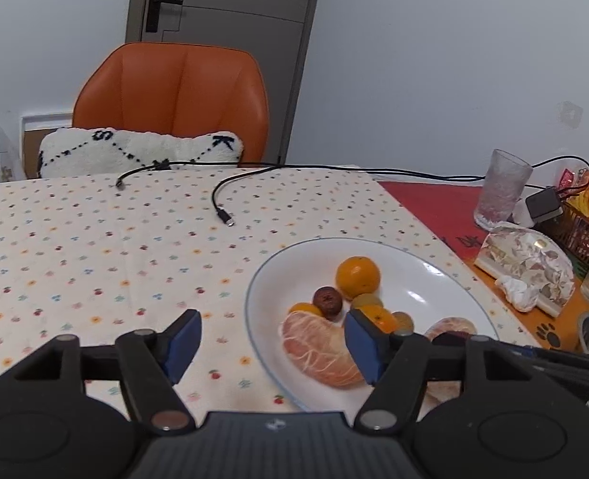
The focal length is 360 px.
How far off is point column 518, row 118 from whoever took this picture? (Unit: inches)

roughly 29.7 in

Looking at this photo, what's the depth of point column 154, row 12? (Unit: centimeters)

roughly 123.1 cm

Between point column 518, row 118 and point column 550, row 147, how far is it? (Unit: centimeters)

roughly 12.4 cm

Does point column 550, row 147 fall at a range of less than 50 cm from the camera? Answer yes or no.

no

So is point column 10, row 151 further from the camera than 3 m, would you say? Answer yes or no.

no

